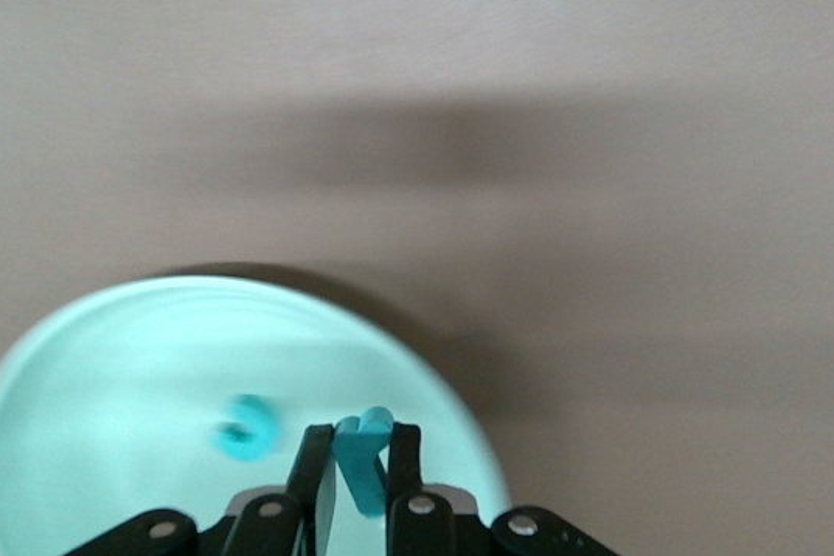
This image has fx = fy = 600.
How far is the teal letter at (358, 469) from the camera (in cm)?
14.2
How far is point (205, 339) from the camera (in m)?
0.217
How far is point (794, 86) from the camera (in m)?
0.185
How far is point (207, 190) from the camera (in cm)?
21.0
